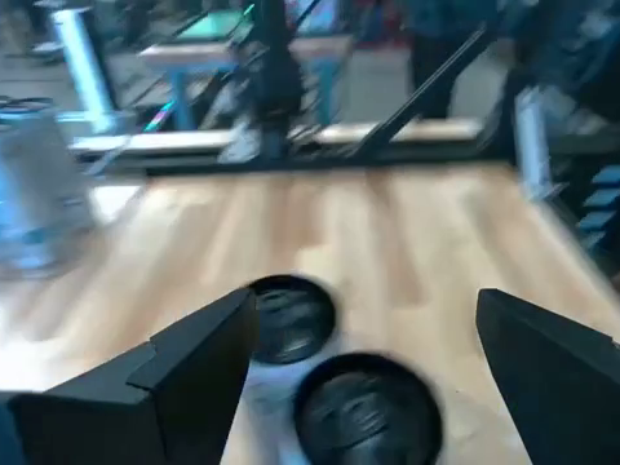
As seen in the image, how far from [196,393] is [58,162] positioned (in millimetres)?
519

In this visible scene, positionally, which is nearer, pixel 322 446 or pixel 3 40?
pixel 322 446

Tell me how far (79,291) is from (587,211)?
738 millimetres

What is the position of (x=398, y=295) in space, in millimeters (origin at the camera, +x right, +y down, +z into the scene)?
(89, 63, 416)

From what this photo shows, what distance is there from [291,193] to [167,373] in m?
0.547

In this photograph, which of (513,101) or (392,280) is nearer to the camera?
(392,280)

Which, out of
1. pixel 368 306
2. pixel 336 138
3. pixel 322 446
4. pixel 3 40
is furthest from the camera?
pixel 3 40

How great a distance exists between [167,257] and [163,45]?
1366mm

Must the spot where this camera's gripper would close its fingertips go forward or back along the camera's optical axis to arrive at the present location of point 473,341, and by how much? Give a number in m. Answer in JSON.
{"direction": "forward", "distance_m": 0.252}

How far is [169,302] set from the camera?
1.426 feet

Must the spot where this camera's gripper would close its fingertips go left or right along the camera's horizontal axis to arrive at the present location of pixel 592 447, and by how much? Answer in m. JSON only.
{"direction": "right", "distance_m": 0.029}

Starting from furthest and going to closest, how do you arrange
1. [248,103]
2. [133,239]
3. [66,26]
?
[66,26] → [248,103] → [133,239]

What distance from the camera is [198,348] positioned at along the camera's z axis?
0.072 meters

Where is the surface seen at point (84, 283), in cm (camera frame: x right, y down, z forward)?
(-24.7, 5.6, 47.1)

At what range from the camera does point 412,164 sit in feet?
2.140

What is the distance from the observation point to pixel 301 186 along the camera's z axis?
0.617 m

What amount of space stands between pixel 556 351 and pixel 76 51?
2593mm

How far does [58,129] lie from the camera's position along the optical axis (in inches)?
19.71

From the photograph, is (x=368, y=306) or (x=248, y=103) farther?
(x=248, y=103)

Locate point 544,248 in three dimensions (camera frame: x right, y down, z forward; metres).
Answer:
(0.266, 0.018, 0.458)

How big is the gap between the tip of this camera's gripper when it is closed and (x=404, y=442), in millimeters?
68

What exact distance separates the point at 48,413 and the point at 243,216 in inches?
20.77

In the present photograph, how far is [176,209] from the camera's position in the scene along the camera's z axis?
58.8cm

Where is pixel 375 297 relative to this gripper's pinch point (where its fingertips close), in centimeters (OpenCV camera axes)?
(4.9, 4.6, 30.9)

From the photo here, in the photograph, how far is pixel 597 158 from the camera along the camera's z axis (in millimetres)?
616

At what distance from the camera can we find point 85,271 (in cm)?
48.9

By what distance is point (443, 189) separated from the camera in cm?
58.4
